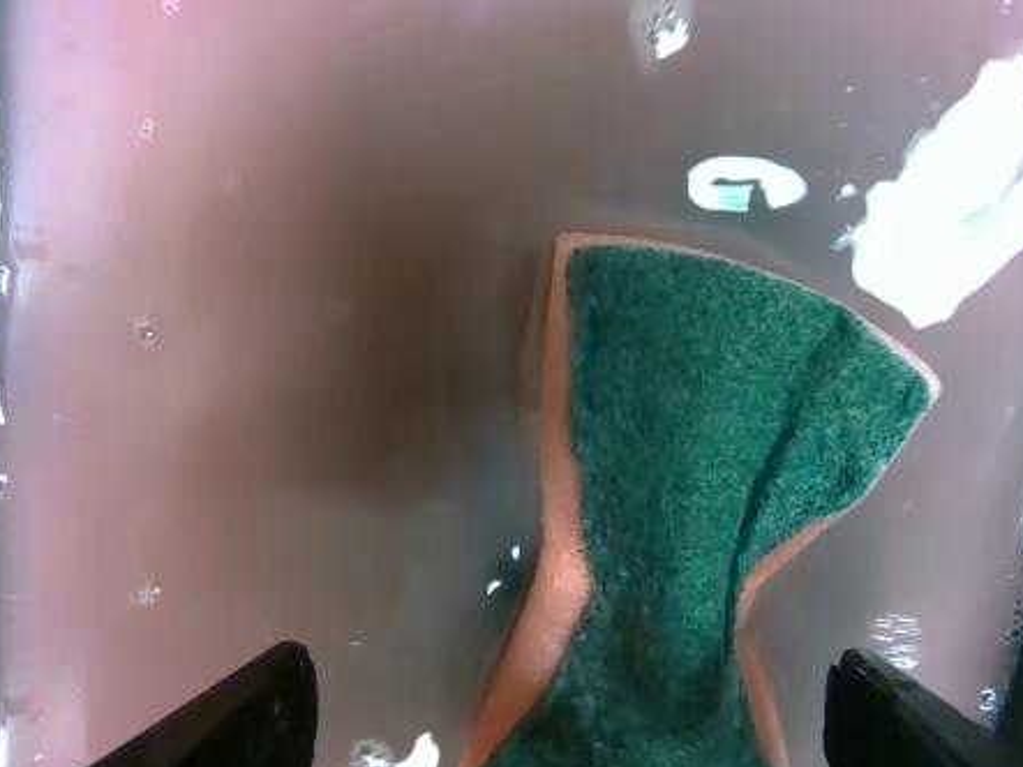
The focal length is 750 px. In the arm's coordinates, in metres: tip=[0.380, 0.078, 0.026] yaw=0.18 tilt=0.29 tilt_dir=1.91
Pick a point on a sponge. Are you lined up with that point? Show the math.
Sponge: at (737, 403)
Going straight down, the gripper lands at: (565, 674)
Error right in the picture: about 0.020 m
Error up in the picture: about 0.037 m
Picture right, in the arm's axes = (cos(yaw), sin(yaw)) = (cos(0.18), sin(0.18)) = (0.984, 0.179)
Picture up, in the arm's axes = (-sin(yaw), cos(yaw)) = (-0.179, 0.984)
Move = error right * picture right + error up * picture up = 0.020 * (0.984, 0.179) + 0.037 * (-0.179, 0.984) = (0.013, 0.040) m
New position = tip + move = (0.380, 0.078) + (0.013, 0.040) = (0.393, 0.118) m
Length of the move = sqrt(0.013^2 + 0.040^2) = 0.042 m
Lined up (within 0.02 m)? 0.042 >= 0.02, so no
